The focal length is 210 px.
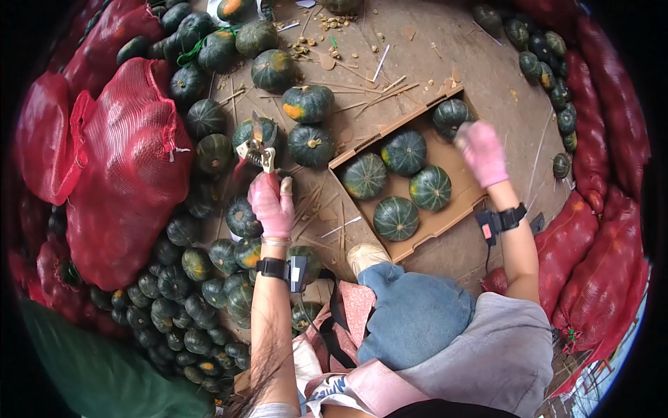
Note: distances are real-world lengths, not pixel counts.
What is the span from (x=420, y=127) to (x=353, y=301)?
0.408 metres

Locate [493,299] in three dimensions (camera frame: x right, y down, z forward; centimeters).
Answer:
(19.1, 10.2, 17.8)

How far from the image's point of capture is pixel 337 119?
0.435m

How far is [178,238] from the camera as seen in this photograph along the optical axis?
41.9 centimetres

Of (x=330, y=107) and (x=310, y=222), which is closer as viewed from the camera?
(x=330, y=107)

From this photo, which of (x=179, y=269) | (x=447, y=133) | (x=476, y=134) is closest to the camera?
(x=476, y=134)

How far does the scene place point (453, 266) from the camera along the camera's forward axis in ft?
1.814

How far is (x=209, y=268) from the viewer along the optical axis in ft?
1.682

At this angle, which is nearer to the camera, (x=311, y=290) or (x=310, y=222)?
(x=310, y=222)

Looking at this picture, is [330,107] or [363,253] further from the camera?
[363,253]

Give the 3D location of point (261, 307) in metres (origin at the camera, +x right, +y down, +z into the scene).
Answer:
(-0.118, 0.165, 0.330)

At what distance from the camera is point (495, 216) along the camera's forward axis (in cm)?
29.4

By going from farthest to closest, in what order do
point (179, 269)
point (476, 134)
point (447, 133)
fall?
point (179, 269) > point (447, 133) > point (476, 134)

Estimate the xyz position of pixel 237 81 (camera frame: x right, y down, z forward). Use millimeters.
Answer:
(-214, -302, 396)

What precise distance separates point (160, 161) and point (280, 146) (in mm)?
248

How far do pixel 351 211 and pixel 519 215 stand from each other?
36.5cm

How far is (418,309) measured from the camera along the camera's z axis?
192 mm

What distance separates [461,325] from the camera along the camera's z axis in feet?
0.549

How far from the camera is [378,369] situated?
0.509 feet

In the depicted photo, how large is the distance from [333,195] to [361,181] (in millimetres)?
102

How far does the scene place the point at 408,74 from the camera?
390 millimetres

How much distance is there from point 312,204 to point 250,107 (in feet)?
0.892

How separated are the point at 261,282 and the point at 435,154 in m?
0.503
